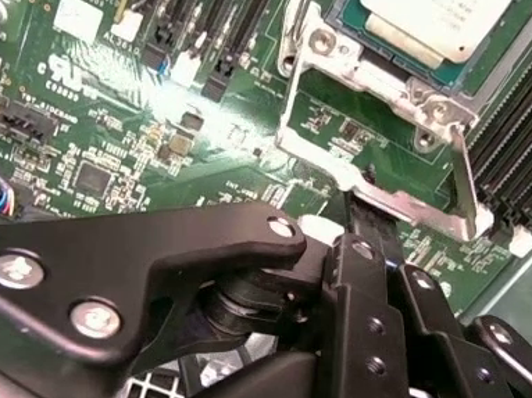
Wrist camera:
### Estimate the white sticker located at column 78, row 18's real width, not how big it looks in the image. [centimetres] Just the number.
1.4

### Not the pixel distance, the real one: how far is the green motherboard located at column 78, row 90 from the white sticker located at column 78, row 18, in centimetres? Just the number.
2.4

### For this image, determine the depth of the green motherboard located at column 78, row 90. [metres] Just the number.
0.187

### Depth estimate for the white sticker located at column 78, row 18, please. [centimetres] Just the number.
17.5

